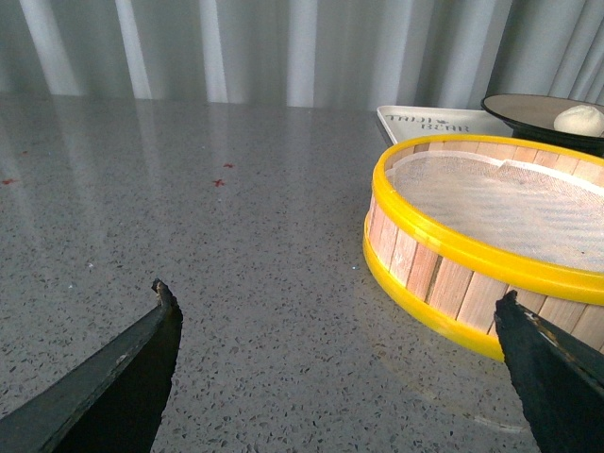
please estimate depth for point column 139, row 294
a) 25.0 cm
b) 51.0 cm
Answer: a) 25.0 cm
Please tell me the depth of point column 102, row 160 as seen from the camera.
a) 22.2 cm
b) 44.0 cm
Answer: b) 44.0 cm
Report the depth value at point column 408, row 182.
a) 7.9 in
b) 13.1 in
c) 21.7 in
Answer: b) 13.1 in
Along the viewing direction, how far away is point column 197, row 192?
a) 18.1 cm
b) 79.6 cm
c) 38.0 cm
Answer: c) 38.0 cm
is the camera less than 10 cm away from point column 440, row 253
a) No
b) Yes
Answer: a) No
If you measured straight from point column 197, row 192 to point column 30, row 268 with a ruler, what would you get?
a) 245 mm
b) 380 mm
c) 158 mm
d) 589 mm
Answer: c) 158 mm
